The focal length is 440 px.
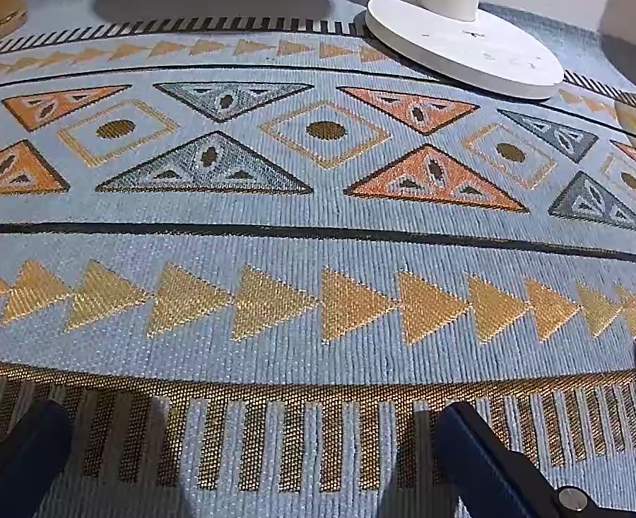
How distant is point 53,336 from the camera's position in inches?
4.47

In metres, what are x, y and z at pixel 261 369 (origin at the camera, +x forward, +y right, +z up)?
(0.119, -0.016, -0.031)

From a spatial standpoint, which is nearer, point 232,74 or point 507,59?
point 232,74

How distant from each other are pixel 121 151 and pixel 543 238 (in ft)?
0.608

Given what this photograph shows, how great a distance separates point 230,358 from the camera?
0.391ft

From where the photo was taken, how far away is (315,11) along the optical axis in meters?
0.299

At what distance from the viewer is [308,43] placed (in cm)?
25.7

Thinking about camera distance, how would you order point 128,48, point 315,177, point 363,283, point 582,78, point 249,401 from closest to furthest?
point 249,401, point 363,283, point 315,177, point 128,48, point 582,78

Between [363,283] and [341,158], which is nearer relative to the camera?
[363,283]

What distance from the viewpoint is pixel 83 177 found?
158 millimetres

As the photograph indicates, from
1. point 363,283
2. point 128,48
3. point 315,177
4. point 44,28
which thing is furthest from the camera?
point 44,28

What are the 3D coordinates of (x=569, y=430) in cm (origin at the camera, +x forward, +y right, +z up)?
(11.7, 8.4, -5.3)

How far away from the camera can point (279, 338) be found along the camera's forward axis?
125mm

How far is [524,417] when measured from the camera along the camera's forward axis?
0.118 m

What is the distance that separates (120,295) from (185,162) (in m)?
0.068

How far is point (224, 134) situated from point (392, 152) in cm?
7.5

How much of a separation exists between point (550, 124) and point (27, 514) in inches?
12.04

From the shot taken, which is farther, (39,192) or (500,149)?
(500,149)

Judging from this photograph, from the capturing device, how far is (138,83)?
210 mm

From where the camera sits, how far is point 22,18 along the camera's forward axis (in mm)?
269

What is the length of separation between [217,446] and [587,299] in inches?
5.86

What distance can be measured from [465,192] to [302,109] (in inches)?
3.40

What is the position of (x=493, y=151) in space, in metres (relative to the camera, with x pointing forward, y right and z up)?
(0.205, 0.091, 0.055)
